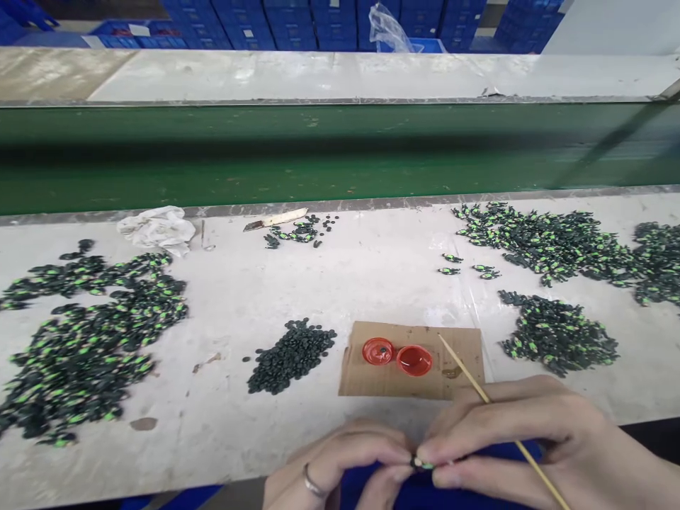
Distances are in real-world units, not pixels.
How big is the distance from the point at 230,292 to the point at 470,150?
0.590 metres

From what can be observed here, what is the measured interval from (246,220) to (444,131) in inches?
19.54

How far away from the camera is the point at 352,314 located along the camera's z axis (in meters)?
0.291

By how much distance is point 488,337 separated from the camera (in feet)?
0.830

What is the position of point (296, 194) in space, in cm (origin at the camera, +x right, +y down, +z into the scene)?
(-7.3, -14.3, 41.1)

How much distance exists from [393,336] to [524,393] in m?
0.162

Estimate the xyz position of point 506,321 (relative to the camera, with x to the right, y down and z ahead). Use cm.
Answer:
(22.2, 11.7, 26.0)

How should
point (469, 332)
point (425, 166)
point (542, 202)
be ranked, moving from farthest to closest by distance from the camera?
point (425, 166)
point (542, 202)
point (469, 332)

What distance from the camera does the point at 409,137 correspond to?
476 mm

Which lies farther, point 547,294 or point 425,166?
point 425,166

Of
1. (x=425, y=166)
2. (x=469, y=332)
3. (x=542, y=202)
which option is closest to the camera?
(x=469, y=332)

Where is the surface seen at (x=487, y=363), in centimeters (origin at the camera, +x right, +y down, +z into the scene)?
(18.0, 17.5, 24.0)

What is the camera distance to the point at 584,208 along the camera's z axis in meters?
0.325

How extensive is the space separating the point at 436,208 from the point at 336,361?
339 mm

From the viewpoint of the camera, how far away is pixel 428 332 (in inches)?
10.34

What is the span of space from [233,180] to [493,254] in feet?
1.608

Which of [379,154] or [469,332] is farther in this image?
[379,154]

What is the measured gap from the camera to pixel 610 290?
25.7 cm

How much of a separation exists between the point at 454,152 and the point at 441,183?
0.452 feet

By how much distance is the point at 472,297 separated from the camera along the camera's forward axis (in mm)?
281

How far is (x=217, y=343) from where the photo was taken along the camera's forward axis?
0.979 ft

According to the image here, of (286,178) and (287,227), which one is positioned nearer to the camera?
(287,227)

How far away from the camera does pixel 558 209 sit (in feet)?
1.077
